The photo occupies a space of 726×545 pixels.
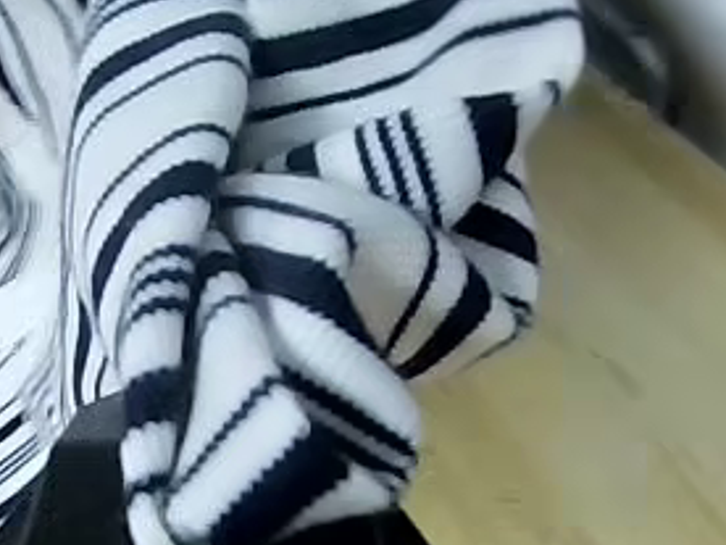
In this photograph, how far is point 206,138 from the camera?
0.071 m

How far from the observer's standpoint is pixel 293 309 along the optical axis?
6.2cm

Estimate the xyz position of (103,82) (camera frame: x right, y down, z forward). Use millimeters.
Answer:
(-26, -19, 80)

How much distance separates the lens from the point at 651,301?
16.2 centimetres

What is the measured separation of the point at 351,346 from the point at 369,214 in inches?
0.48

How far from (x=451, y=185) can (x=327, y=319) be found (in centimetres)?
1.8

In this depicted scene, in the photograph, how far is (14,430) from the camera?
176mm

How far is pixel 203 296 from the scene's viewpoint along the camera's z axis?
6.2 cm

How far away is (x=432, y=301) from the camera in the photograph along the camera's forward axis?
0.237 feet

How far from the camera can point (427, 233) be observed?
71 millimetres

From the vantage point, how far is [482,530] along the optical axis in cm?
15.3

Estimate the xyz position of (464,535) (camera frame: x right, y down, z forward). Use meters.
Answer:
(0.019, 0.051, 0.153)

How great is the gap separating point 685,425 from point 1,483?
14.3cm

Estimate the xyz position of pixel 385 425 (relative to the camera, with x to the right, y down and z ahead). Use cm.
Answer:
(0.2, 1.2, 6.2)

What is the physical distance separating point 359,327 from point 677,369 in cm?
10.9

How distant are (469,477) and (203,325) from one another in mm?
108

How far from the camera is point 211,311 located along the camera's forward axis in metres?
0.061

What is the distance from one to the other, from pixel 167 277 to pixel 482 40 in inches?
1.36
